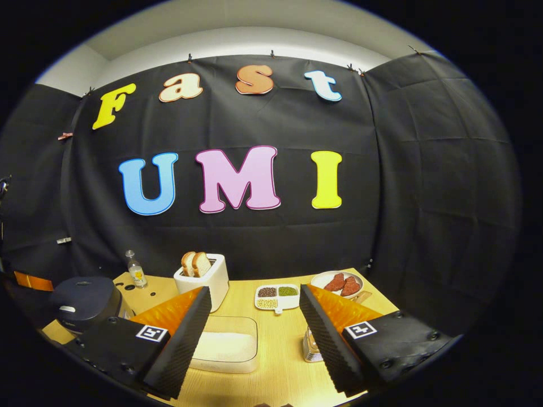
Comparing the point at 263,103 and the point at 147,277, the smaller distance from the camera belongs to the point at 147,277.
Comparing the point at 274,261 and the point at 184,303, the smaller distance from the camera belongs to the point at 184,303.
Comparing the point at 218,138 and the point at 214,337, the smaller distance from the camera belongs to the point at 214,337.
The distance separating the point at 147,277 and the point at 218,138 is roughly 81.0 cm.
